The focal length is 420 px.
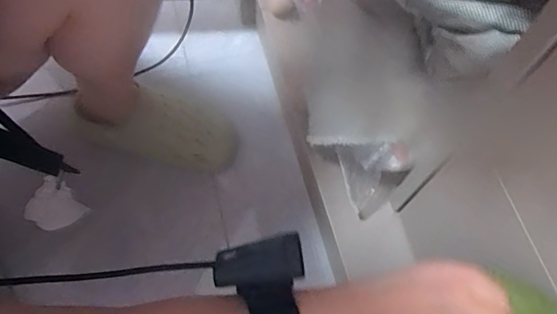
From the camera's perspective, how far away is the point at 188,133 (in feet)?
2.026

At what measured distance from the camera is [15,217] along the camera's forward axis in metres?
0.626

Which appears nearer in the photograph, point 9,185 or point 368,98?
point 368,98

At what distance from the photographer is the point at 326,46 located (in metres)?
0.494

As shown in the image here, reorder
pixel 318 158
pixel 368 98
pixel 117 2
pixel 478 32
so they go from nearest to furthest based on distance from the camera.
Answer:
pixel 117 2
pixel 478 32
pixel 368 98
pixel 318 158

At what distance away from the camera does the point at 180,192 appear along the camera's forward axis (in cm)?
61.9

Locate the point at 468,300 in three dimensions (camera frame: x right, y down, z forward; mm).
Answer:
(132, 100, 294)

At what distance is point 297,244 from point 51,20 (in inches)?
10.01

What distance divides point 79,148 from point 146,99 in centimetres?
12.4

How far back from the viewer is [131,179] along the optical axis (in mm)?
625

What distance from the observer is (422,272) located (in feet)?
1.041

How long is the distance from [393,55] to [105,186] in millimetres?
441

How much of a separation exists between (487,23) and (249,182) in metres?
0.369

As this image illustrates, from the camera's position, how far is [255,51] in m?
0.734

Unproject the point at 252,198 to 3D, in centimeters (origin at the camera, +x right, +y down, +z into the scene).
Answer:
(-3.7, 5.9, 59.9)

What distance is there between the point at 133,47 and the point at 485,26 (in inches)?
11.61

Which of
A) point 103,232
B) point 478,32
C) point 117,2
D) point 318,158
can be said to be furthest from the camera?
point 103,232

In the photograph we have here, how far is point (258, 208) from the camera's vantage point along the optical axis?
1.952 feet

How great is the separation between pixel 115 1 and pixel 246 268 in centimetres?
22.1

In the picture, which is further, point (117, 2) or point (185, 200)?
point (185, 200)

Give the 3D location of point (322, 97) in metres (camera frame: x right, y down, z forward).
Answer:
(0.051, -0.069, 0.493)

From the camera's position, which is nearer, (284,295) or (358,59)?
(284,295)

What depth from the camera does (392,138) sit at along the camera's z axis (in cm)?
43.0
